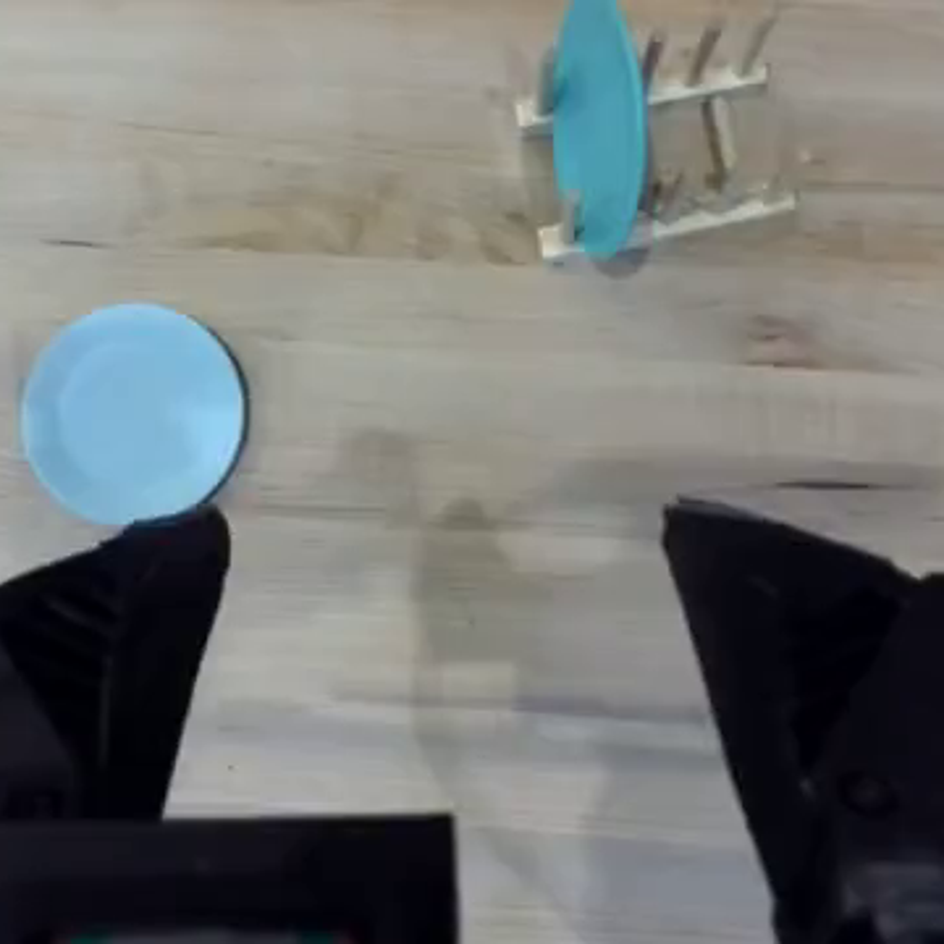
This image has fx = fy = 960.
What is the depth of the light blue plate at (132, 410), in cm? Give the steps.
Physical size ≈ 11.9 cm
Edges: (19, 415), (247, 415)
Size in pixels = 247 − 19 = 228 px
Distance = focal length × physical size / size in pixels = 960 × 11.9 / 228 = 50.1 cm
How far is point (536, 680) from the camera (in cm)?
47.5
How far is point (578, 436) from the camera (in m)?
0.483
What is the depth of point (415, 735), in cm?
47.6
